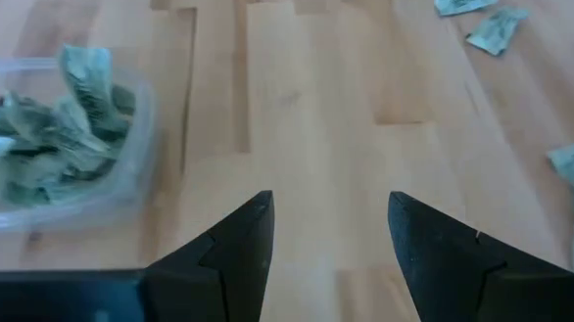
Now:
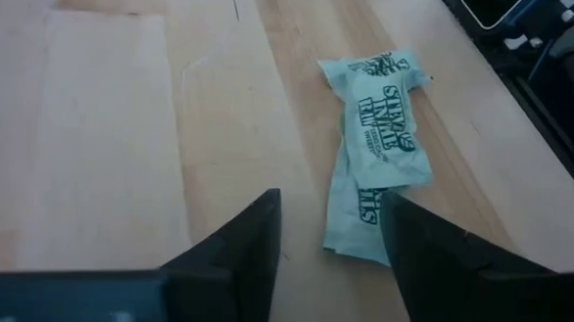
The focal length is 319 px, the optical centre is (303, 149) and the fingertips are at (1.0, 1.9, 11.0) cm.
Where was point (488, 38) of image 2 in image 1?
out of view
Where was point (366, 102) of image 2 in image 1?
out of view
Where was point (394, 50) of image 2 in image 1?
out of view
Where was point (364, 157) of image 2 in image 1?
out of view
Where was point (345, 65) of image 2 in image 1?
[570, 155]
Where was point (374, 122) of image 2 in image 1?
out of view
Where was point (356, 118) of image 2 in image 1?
out of view
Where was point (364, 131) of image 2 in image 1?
out of view
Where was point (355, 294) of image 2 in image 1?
out of view
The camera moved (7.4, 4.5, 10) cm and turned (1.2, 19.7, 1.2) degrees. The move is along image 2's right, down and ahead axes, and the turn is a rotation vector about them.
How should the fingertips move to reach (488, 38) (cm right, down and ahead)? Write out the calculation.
Same point in image 1: out of view, so can't triangulate
Depth by eye ≈ 19.9 cm
Right of the camera ≈ 11.7 cm
Down from the camera ≈ -7.0 cm
From the fingertips = (right, down, depth) - fingertips = (11.7, -7.0, 19.9) - (1.0, 1.9, 11.0) = (10.7, -8.9, 8.9) cm
Would the fingertips close on that exact spot? no
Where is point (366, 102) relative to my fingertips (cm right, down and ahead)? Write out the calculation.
Same point in image 1: out of view, so can't triangulate
Depth by eye ≈ 13.4 cm
Right of the camera = (x - centre x) · depth / focal length = (366 - 303) · 13.4 / 319 = 2.6 cm
Down from the camera = (y - centre y) · depth / focal length = (102 - 149) · 13.4 / 319 = -2.0 cm
From the fingertips = (right, down, depth) - fingertips = (2.6, -2.0, 13.4) - (1.0, 1.9, 11.0) = (1.6, -3.9, 2.4) cm
Would the fingertips close on that exact spot? no
